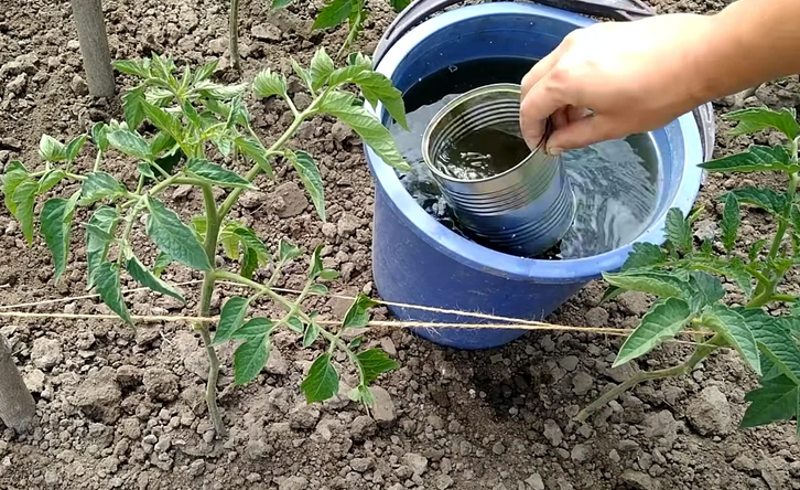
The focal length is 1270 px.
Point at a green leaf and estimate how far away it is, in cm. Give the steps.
Pixel: (364, 127)
Opposite edges: (327, 94), (409, 169)
Span in the image = √((409 - 327)² + (169 - 94)²) = 111 px
Real span ≈ 8.5 cm
Distance = focal length × real span / span in the image = 1270 × 8.5 / 111 = 97.3 cm
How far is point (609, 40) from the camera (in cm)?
93.5
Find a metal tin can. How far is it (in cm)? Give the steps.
Pixel: (504, 194)
Opposite edges: (453, 99), (546, 249)
Span in the image = √((546 - 453)² + (249 - 99)²) = 176 px
Real span ≈ 16.2 cm
Distance = focal length × real span / span in the image = 1270 × 16.2 / 176 = 116.9 cm
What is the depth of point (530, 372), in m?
1.292
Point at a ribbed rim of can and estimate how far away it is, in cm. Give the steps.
Pixel: (458, 103)
Opposite edges: (422, 158), (521, 93)
Span in the image = √((521 - 422)² + (158 - 93)²) = 118 px
Real span ≈ 10.8 cm
Distance = focal length × real span / span in the image = 1270 × 10.8 / 118 = 116.2 cm
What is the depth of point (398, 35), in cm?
122.1
